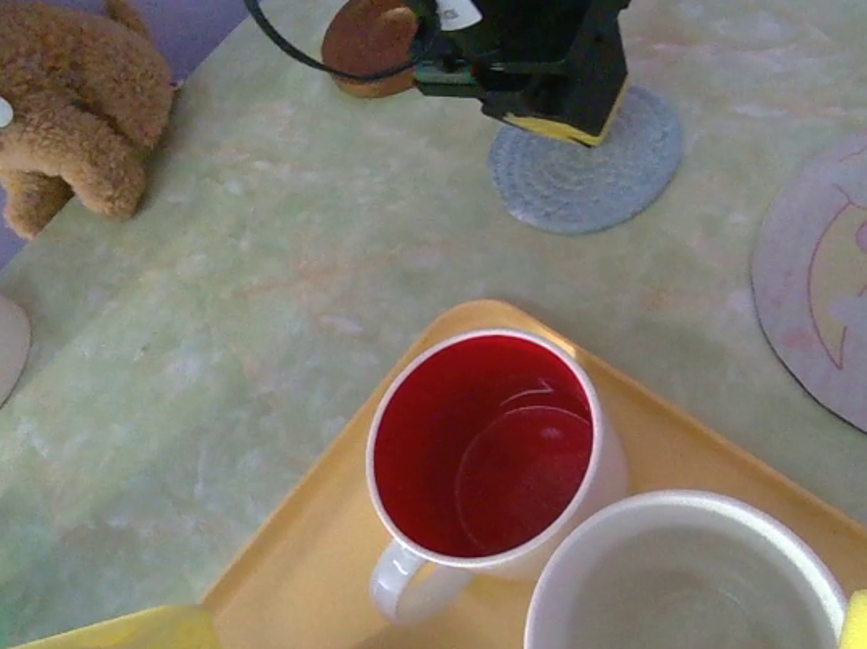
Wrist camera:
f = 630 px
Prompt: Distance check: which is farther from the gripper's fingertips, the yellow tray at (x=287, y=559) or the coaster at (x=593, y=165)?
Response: coaster

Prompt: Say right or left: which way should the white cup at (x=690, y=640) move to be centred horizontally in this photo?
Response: left

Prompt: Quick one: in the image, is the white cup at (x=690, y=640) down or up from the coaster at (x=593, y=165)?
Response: down

